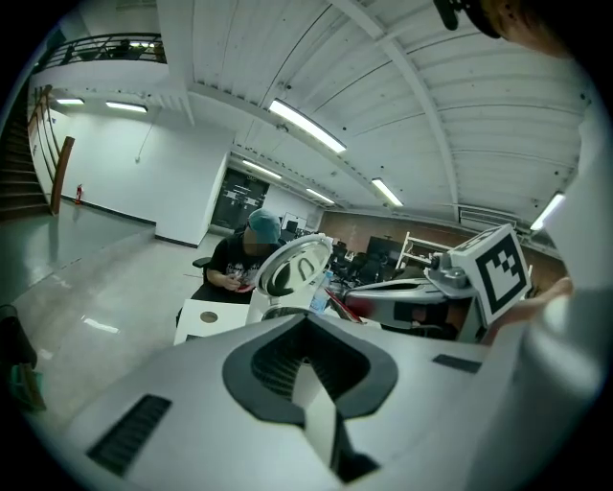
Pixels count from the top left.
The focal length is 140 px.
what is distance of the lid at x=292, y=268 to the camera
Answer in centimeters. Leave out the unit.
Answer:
19.8
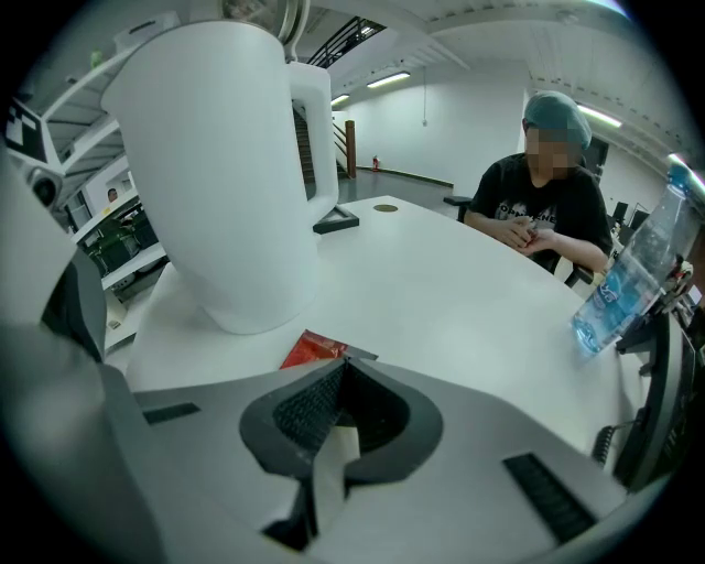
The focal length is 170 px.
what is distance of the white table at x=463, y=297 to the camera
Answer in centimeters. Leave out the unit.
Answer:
16.6
